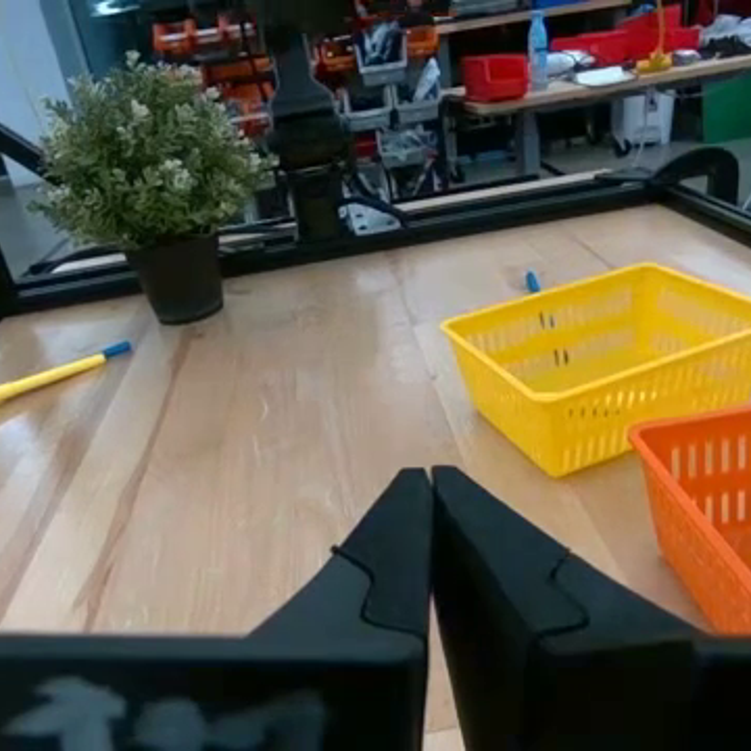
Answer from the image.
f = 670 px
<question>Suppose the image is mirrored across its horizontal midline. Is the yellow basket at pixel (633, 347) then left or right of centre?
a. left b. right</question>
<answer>b.</answer>
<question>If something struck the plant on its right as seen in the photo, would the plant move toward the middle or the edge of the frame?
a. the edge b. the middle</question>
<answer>a.</answer>
